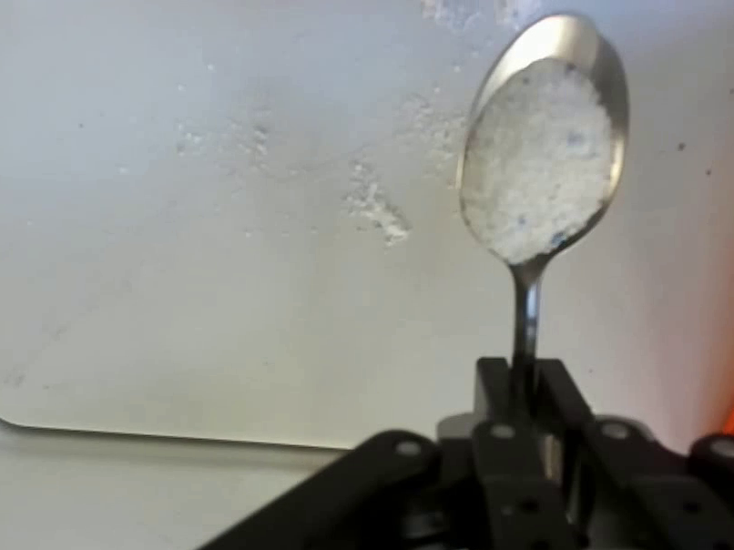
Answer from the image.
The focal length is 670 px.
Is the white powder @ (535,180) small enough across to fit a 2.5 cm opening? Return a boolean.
False

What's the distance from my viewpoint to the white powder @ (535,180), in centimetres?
Approximately 15.7 cm.

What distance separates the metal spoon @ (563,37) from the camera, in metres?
Approximately 0.147 m.

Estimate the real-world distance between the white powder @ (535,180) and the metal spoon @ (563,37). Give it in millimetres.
Approximately 31 mm.

